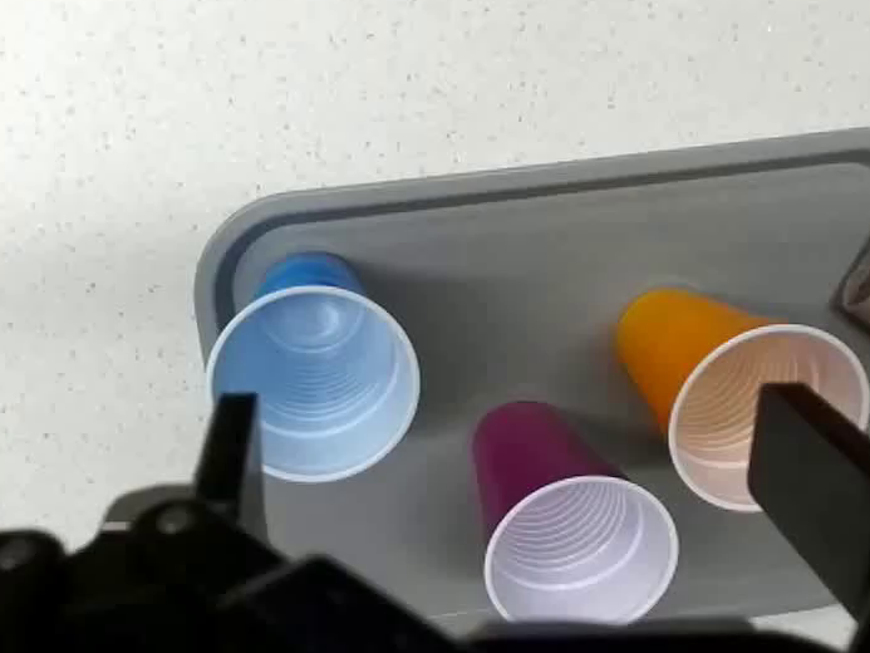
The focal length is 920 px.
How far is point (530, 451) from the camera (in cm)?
47.8
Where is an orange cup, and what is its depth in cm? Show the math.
Pixel: (703, 349)
Edge pixels: (662, 431), (798, 324)
Span in pixels = √((798 − 662)² + (431 − 324)²) = 173 px
Actual span ≈ 8.0 cm
Depth = focal length × actual span ÷ span in pixels = 920 × 8.0 ÷ 173 = 42.5 cm
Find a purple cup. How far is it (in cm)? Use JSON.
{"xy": [580, 560], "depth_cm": 49.6}
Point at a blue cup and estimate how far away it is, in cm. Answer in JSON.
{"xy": [311, 349], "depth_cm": 51.4}
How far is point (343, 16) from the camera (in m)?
0.464
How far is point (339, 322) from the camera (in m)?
0.511
